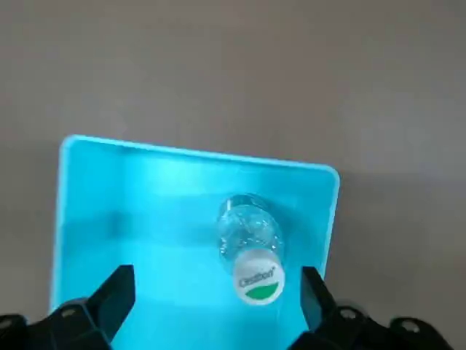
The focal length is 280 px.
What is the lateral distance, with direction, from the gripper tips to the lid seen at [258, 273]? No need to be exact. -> 2cm to the right
